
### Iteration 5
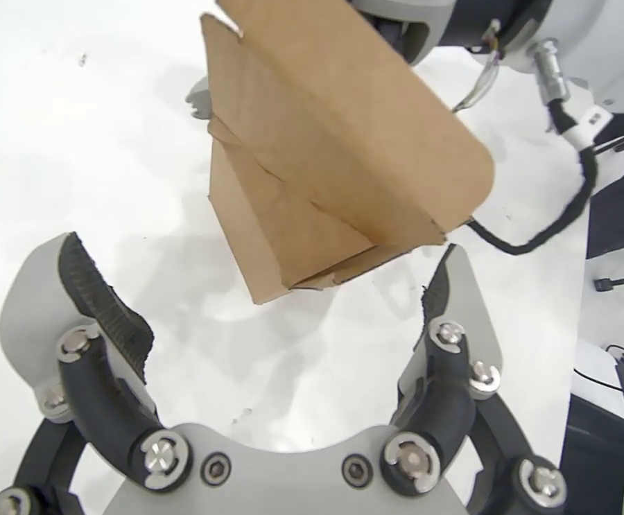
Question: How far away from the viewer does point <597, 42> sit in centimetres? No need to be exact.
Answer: Point <597, 42> sits about 14 cm away.

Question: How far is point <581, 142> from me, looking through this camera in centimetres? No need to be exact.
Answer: That's 14 cm.


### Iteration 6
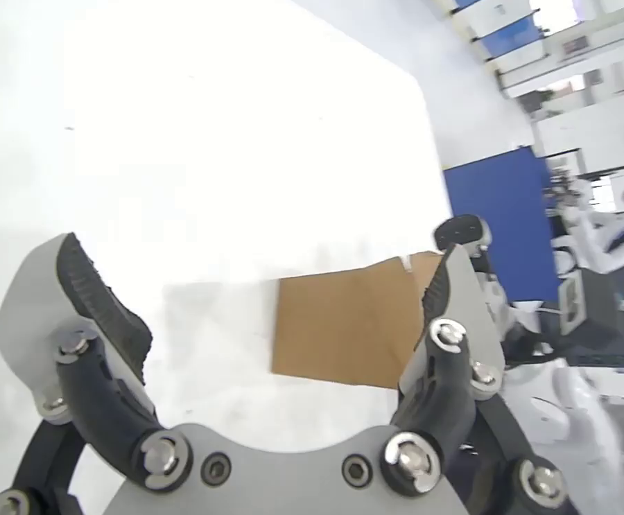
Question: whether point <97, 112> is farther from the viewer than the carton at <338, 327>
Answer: Nope.


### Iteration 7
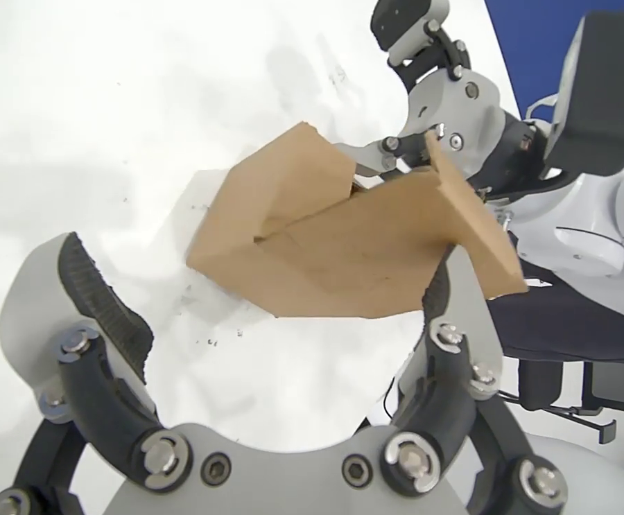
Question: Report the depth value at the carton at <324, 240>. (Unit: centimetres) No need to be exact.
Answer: Roughly 14 cm.

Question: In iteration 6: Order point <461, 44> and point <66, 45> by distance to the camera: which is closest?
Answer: Going with point <66, 45>.

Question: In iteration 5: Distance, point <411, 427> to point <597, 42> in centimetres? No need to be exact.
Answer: approx 19 cm

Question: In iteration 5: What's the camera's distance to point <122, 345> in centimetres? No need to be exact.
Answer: It's 9 cm away.

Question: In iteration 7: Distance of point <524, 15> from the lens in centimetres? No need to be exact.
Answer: Point <524, 15> sits about 108 cm away.

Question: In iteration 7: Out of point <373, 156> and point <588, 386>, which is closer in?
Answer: Point <373, 156> is closer.

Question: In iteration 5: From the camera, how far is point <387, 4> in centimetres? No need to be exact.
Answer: Somewhere near 12 cm.

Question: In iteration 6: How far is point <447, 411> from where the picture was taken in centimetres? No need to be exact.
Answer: I'd estimate 7 cm.

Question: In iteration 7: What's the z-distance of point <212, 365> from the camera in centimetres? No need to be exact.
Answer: Maybe 22 cm.

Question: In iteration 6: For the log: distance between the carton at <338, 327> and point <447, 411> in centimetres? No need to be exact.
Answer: Roughly 18 cm.

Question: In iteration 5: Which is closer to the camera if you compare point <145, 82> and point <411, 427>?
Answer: Point <411, 427> is closer to the camera.

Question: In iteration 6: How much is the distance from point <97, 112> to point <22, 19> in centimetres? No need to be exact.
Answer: Close to 6 cm.

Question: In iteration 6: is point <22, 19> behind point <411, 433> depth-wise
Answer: Yep.

